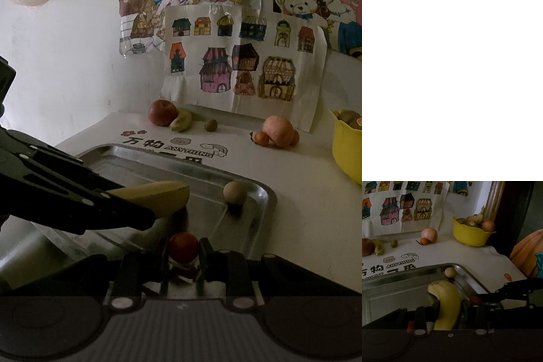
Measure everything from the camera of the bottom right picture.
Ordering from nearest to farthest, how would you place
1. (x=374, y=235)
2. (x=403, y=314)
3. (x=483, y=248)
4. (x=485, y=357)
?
(x=485, y=357) < (x=403, y=314) < (x=374, y=235) < (x=483, y=248)

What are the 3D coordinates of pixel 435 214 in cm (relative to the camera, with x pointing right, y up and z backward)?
(-7.9, 26.3, -42.2)

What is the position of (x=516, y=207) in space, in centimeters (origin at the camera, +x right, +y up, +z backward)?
(41.9, 42.5, -49.0)

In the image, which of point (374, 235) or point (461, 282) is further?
point (374, 235)

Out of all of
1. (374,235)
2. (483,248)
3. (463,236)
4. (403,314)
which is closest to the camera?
(403,314)

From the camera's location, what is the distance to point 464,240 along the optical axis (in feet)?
1.460

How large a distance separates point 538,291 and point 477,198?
59.0 cm

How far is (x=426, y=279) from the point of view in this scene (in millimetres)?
247

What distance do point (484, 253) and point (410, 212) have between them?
1.186 ft

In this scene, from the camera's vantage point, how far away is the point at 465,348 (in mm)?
42

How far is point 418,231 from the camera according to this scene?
43.0 cm

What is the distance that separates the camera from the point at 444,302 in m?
0.138

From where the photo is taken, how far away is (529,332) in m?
0.044

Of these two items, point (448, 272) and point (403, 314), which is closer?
point (403, 314)

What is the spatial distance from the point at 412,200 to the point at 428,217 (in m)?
0.111

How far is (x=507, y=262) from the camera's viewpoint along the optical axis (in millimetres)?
437

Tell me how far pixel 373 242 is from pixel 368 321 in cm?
28.3

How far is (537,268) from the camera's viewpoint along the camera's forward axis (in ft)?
1.671

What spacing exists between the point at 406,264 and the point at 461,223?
0.294m

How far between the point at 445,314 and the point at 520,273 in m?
0.409

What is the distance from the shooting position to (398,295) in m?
0.191

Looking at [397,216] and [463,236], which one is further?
[463,236]

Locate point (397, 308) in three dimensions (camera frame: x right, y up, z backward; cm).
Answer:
(-10.3, -6.9, -16.8)
